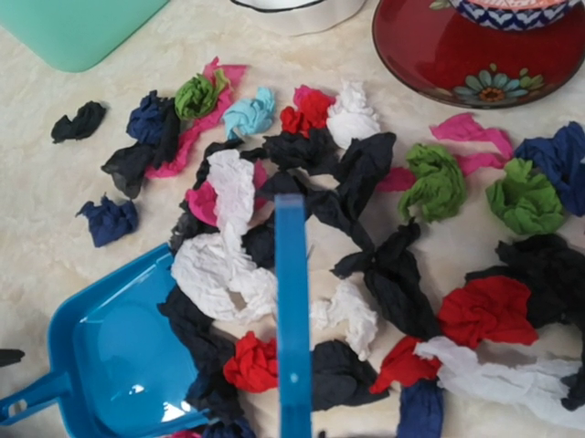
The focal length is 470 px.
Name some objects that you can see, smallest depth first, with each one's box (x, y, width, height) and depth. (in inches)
1. white crumpled paper: [415, 337, 170, 93]; 8.7 in
2. red crumpled paper: [437, 276, 101, 73]; 9.4 in
3. green crumpled paper: [486, 159, 79, 76]; 9.7 in
4. red crumpled paper: [370, 336, 71, 57]; 9.7 in
5. black crumpled paper: [313, 340, 76, 71]; 10.0 in
6. red crumpled paper: [224, 331, 54, 62]; 10.2 in
7. green crumpled paper: [399, 144, 68, 79]; 10.5 in
8. white crumpled paper: [311, 280, 67, 80]; 10.8 in
9. pink crumpled paper: [186, 161, 82, 65]; 11.7 in
10. pink crumpled paper: [377, 113, 137, 79]; 11.7 in
11. white crumpled paper: [326, 81, 55, 68]; 12.2 in
12. blue dustpan: [0, 245, 207, 193]; 12.3 in
13. red crumpled paper: [281, 85, 54, 53]; 12.4 in
14. red floral plate: [373, 0, 212, 109]; 12.7 in
15. green crumpled paper: [175, 68, 54, 52]; 13.9 in
16. pink crumpled paper: [145, 57, 103, 122]; 14.7 in
17. black crumpled paper: [51, 101, 55, 42]; 15.9 in
18. mint green plastic container: [0, 0, 168, 72]; 16.1 in

